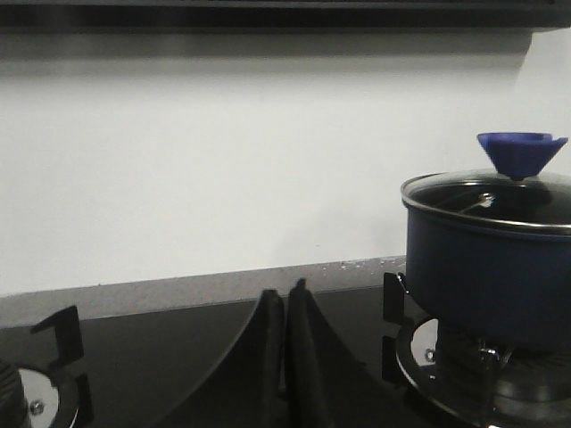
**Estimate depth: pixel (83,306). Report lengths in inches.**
~19.7in.

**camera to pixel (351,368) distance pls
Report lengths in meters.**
~0.070m.

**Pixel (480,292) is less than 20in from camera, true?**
Yep.

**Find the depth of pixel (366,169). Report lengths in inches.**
~23.6in.

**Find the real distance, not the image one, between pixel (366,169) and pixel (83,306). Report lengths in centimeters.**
~38.8cm.

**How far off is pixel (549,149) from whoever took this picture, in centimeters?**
~31.5cm.

